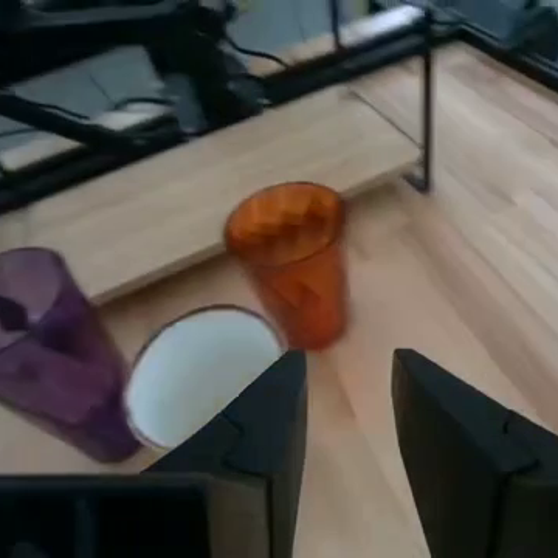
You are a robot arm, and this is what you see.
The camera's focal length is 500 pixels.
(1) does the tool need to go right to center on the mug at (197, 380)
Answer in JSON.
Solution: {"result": false}
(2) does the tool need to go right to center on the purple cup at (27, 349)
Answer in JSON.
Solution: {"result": false}
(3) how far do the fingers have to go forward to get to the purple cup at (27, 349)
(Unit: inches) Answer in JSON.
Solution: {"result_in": 5.6}
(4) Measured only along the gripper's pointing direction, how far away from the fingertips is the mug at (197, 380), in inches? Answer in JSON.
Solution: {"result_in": 5.5}
